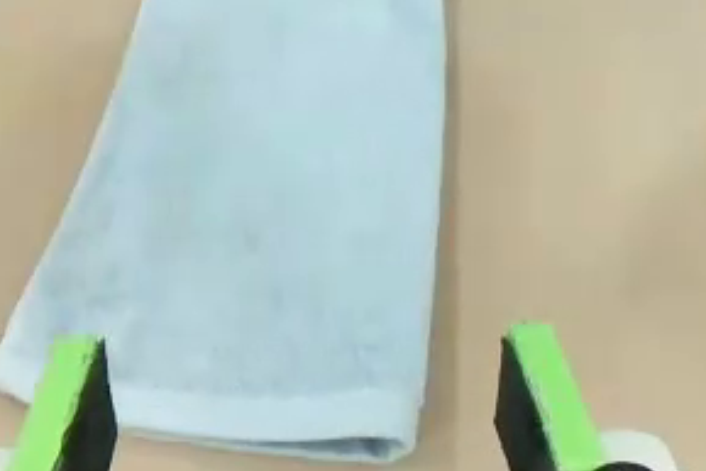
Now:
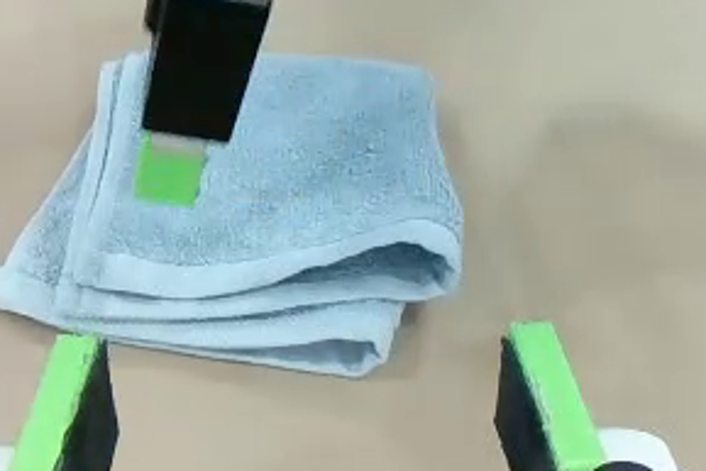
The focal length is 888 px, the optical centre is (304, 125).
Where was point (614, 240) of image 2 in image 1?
[666, 168]
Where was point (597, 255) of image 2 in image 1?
[648, 182]
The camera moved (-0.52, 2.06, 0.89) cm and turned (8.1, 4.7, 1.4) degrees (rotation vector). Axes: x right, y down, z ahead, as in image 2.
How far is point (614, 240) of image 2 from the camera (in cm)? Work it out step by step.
Match in image 1: (666, 168)
Lens distortion: too large to triangulate
Depth ≈ 41.2 cm
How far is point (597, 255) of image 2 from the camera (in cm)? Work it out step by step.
Match in image 1: (648, 182)
Lens distortion: too large to triangulate
Depth ≈ 40.5 cm
